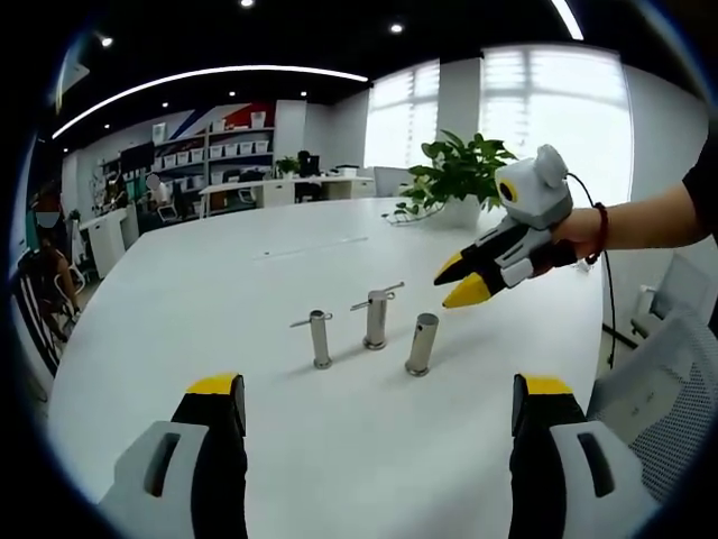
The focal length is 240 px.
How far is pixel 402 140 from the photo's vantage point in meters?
3.54

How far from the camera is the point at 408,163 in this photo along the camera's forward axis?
11.573 feet

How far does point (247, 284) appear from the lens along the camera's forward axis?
35.6 cm

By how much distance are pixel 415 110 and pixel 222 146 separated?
13.076ft

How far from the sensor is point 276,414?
163 mm

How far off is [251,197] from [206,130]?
2.15 metres

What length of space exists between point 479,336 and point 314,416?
218 mm

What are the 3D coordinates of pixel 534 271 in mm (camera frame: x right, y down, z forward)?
(163, -2, 201)

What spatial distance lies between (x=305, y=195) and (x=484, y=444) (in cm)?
420.0

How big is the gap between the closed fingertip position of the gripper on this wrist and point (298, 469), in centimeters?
10.1

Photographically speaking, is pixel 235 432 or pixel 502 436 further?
pixel 502 436

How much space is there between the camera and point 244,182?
293.1 centimetres

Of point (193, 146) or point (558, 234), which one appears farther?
point (193, 146)

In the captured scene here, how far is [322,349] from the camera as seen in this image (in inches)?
8.36

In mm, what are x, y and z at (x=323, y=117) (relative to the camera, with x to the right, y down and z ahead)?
(-1287, -4036, 5105)

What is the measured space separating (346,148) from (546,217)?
5629 millimetres

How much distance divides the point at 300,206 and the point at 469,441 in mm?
1059

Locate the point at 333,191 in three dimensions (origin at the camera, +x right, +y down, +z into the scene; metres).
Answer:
(-0.666, -1.376, 3.800)

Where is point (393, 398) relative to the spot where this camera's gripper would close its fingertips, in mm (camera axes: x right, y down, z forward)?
(14, 54, 78)

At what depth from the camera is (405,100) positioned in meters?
3.26

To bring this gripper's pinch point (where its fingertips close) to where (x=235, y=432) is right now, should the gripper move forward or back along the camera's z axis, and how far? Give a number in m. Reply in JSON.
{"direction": "back", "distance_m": 0.056}

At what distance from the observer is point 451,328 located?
291 millimetres

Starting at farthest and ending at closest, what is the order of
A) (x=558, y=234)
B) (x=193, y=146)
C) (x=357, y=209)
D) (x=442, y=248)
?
1. (x=193, y=146)
2. (x=357, y=209)
3. (x=442, y=248)
4. (x=558, y=234)

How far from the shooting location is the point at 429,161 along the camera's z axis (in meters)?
3.17

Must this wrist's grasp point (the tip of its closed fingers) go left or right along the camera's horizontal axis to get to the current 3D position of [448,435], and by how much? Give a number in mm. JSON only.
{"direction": "right", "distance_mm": 58}

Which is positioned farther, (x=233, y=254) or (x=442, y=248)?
(x=442, y=248)

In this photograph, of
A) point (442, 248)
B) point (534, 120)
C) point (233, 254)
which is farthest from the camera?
point (534, 120)
